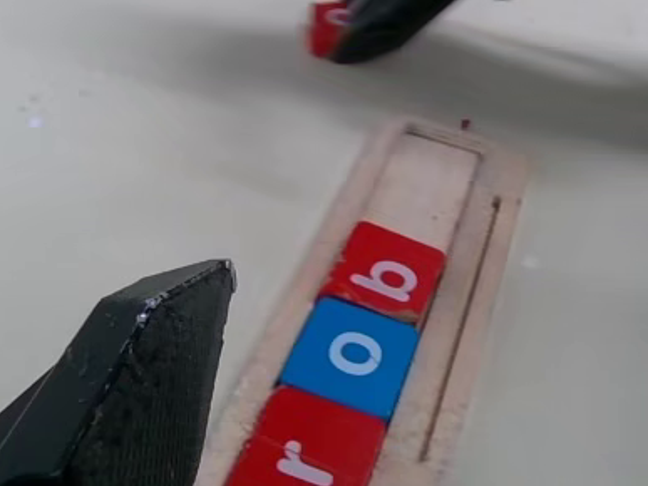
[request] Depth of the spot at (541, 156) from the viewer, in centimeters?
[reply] 25.6
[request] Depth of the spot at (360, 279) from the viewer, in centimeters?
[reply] 20.1
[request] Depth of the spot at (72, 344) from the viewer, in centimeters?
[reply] 7.3
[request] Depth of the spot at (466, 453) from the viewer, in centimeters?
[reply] 17.3
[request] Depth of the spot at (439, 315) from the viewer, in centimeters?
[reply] 19.8
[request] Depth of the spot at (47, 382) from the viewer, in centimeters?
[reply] 6.8
